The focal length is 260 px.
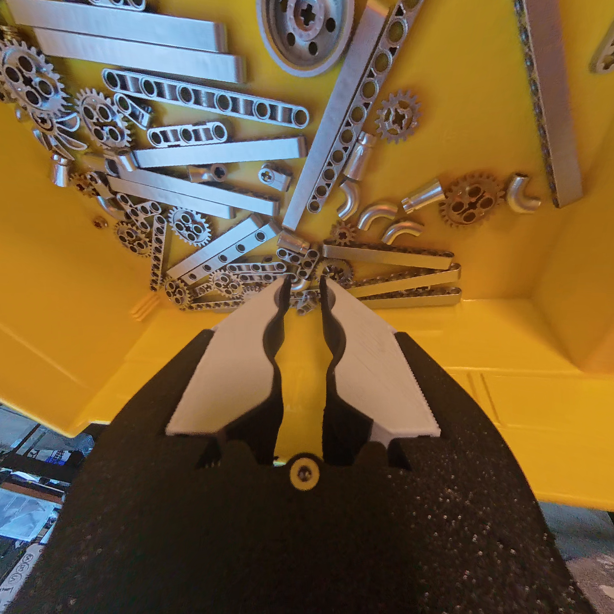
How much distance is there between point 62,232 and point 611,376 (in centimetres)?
29.5

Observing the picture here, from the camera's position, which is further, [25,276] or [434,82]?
[25,276]

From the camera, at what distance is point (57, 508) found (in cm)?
167.5

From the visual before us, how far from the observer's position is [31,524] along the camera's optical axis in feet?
5.283

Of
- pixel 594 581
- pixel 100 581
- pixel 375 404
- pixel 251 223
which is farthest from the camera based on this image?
pixel 594 581

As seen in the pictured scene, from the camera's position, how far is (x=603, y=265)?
0.105m

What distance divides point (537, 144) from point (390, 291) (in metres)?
0.087

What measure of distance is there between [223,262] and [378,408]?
0.132 m

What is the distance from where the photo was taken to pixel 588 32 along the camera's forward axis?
0.274ft

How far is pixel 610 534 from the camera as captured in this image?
1.702m

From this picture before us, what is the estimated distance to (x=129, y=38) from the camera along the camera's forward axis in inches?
3.93

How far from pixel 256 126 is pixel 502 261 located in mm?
140

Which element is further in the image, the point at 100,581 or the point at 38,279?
the point at 38,279

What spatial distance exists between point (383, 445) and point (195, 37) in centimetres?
14.6

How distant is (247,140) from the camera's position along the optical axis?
117 millimetres

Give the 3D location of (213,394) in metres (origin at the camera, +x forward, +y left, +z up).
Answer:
(0.073, 0.026, -0.024)

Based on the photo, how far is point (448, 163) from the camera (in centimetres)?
11.4

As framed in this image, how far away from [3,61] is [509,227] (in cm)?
23.2

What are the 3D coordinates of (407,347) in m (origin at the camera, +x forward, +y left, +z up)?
(0.089, -0.034, -0.014)

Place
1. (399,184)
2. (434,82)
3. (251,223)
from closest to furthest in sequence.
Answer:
(434,82)
(399,184)
(251,223)

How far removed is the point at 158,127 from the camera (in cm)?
11.8

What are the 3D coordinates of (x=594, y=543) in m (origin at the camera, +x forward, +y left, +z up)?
(1.750, -1.951, -1.607)

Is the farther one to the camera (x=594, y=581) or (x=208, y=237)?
(x=594, y=581)
